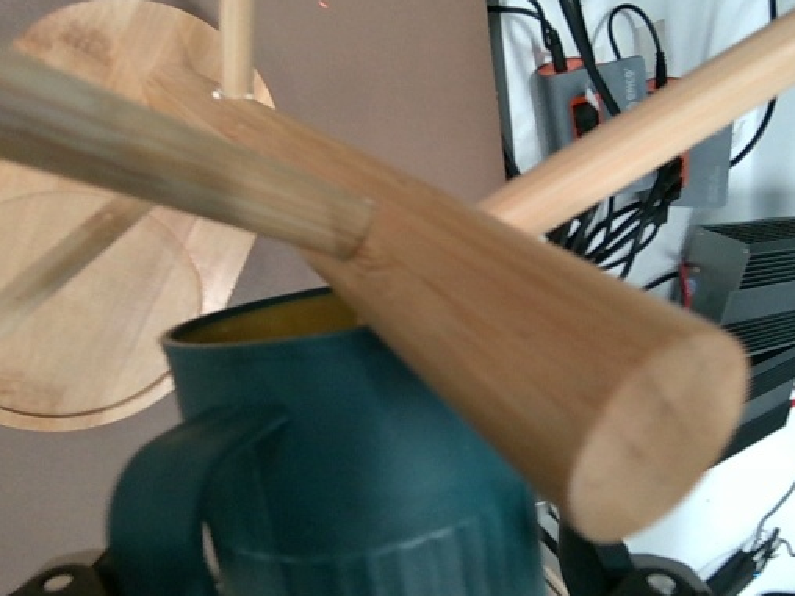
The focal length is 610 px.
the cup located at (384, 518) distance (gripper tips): 0.068 metres
